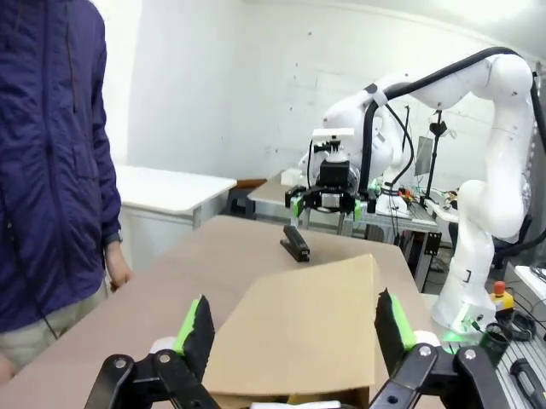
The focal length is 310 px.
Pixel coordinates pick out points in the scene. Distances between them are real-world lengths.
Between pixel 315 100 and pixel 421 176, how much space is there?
54.31 inches

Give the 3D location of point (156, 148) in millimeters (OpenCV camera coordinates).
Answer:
(-830, -431, 2072)

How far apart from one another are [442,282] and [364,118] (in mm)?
2406

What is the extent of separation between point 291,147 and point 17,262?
10.199 feet

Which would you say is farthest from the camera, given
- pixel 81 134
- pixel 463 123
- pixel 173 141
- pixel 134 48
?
pixel 463 123

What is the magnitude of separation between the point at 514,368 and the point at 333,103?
301.0 centimetres

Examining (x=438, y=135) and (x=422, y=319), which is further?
(x=438, y=135)

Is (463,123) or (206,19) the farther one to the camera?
(463,123)

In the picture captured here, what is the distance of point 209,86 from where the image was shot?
272.4cm

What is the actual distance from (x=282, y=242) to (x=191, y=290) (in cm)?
31.6

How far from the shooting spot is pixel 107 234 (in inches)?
24.83

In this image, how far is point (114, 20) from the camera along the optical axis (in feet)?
4.753

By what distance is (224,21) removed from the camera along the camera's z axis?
2671mm

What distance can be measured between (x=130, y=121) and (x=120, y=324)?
63.38 inches

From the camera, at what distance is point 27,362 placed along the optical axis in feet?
1.258

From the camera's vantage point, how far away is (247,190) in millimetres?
2934

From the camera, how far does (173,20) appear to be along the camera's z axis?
6.224 ft

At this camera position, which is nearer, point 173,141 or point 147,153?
point 147,153

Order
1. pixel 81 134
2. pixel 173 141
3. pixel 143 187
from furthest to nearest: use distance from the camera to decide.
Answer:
1. pixel 173 141
2. pixel 143 187
3. pixel 81 134

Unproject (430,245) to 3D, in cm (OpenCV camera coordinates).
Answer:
(97.1, 22.6, 173.7)

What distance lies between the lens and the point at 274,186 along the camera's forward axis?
212.5 centimetres

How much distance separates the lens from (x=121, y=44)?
5.023 feet

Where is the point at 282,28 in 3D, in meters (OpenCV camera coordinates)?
(0.105, -1.968, 2.978)
